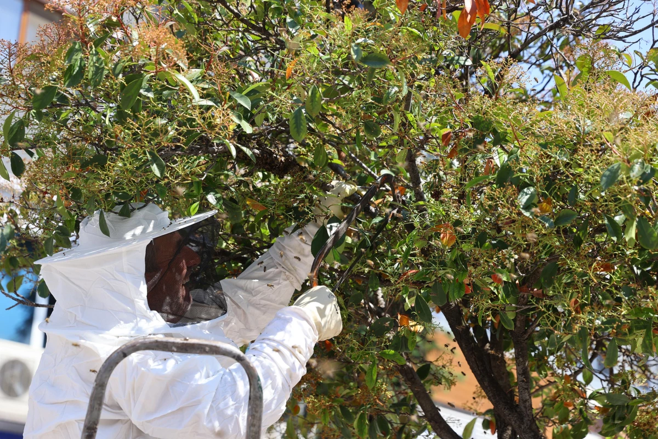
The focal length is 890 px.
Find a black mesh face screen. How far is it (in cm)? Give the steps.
Position in the image: (185, 276)
Edge pixels: (183, 324), (187, 227)
Size in pixels = √((187 - 183)² + (324 - 227)²) = 97 px
Physical size ≈ 20.5 cm
Depth = focal length · physical size / size in pixels = 890 · 20.5 / 97 = 188.1 cm
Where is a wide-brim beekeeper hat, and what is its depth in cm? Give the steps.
Position in the image: (122, 231)
Edge pixels: (34, 263), (216, 211)
Size in pixels = √((216 - 34)² + (263 - 211)²) = 189 px
Physical size ≈ 38.4 cm
Depth = focal length · physical size / size in pixels = 890 · 38.4 / 189 = 180.8 cm
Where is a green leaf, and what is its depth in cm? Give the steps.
Position in the image: (95, 68)
Edge pixels: (95, 48), (95, 88)
Size in pixels = 88 - 48 = 40 px
Physical size ≈ 6.9 cm
Depth = focal length · physical size / size in pixels = 890 · 6.9 / 40 = 153.5 cm
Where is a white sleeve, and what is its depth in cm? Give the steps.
Position in the image: (267, 284)
Edge pixels: (226, 336), (315, 224)
Size in pixels = √((315 - 226)² + (336 - 224)²) = 143 px
Physical size ≈ 32.6 cm
Depth = focal length · physical size / size in pixels = 890 · 32.6 / 143 = 202.9 cm
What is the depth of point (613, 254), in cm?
167.8
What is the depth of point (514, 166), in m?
1.613
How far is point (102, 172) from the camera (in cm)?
168.8
